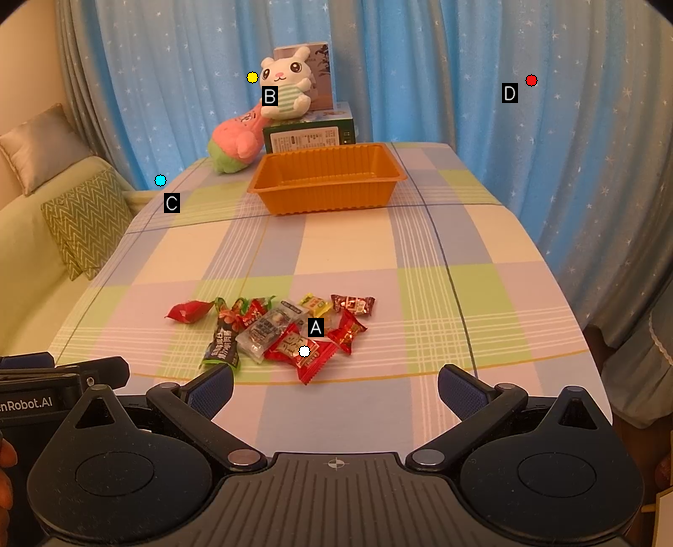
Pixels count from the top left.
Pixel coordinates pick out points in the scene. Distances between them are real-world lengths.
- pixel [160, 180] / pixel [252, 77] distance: 760 mm
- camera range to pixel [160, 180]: 1329 mm
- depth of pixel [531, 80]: 613 mm
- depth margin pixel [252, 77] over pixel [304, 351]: 574 mm
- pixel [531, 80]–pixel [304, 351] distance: 935 mm
